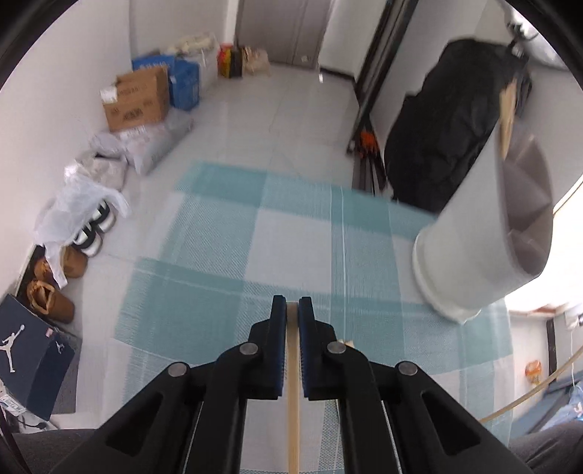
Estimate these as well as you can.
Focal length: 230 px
range pixel (x=452, y=373) to the teal checked tablecloth at (x=216, y=272): 0.250 m
sensor-to-pixel (x=400, y=215) distance: 0.263 m
the teal checked tablecloth at (x=216, y=272) range from camera: 0.178 m
pixel (x=263, y=291) camera depth: 0.179 m
distance camera to the white utensil holder at (x=481, y=231): 0.135 m
depth diff pixel (x=143, y=204) - pixel (x=452, y=373): 0.524 m
pixel (x=303, y=275) distance from the white utensil holder at (x=481, y=231): 0.156 m
shallower of pixel (x=371, y=399) and pixel (x=303, y=275): pixel (x=371, y=399)
